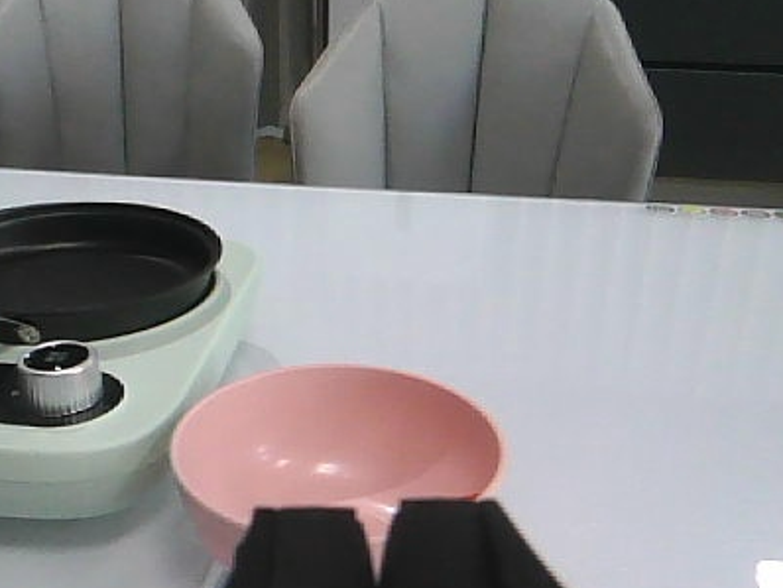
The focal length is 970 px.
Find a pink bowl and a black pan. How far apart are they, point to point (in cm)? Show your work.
Pink bowl: at (323, 433), depth ≈ 43.9 cm
Black pan: at (65, 270), depth ≈ 55.2 cm
Offset across the image ≈ 17.0 cm
Depth offset = 55.2 − 43.9 = 11.3 cm
Total distance = √(offset across the image² + depth offset²) = √(17.0² + 11.3²) = 20.4 cm
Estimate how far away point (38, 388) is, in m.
0.40
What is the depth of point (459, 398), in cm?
42.6
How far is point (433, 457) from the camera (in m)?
0.43
